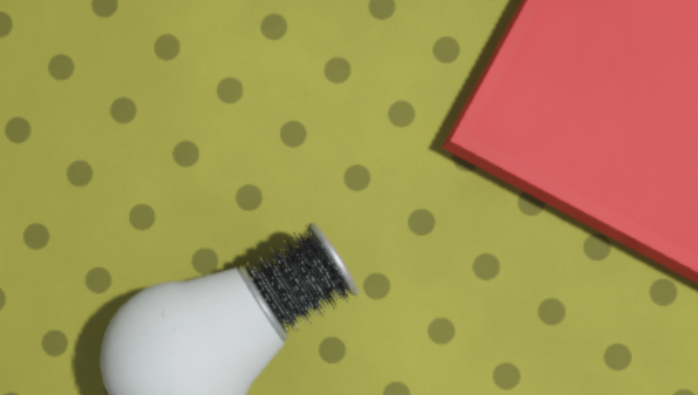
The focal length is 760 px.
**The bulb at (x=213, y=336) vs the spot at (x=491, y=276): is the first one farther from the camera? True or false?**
False.

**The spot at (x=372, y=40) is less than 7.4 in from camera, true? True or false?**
False.

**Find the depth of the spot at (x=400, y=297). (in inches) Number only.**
9.6

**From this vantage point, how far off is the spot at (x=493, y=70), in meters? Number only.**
0.240

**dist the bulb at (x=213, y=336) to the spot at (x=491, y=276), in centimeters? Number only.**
9.5

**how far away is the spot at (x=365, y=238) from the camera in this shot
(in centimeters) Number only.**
24.3

